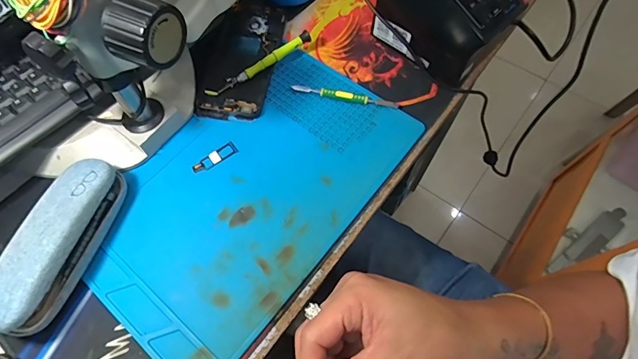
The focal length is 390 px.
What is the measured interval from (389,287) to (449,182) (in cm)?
106.1

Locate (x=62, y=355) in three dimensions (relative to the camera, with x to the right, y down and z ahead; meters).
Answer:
(-0.221, 0.151, 0.325)

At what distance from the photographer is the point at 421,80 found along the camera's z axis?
44.6 cm

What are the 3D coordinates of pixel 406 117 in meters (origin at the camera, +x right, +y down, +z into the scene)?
(0.095, -0.067, 0.423)

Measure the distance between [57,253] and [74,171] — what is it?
0.266ft

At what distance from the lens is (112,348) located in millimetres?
327

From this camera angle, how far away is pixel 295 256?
0.361 meters

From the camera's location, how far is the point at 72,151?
0.386 metres

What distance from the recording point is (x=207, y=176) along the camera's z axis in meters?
0.396

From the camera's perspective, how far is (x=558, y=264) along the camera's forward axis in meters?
0.727

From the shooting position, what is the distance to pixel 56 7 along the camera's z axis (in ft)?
0.805

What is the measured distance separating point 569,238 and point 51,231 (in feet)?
2.733

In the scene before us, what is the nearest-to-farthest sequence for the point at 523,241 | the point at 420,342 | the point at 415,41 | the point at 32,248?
the point at 420,342 → the point at 32,248 → the point at 415,41 → the point at 523,241

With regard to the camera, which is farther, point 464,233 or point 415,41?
point 464,233

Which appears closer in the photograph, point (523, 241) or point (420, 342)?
point (420, 342)

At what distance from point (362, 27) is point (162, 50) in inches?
11.07

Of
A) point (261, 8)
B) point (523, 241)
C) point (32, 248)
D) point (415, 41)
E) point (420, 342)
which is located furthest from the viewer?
point (523, 241)

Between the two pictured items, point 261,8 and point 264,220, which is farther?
point 261,8

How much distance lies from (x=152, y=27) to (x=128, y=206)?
0.189m

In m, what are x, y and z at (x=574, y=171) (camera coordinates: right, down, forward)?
(0.616, -0.020, 0.962)

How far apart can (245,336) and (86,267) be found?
160 millimetres

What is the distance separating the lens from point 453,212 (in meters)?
1.136

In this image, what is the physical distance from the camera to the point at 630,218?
0.783m
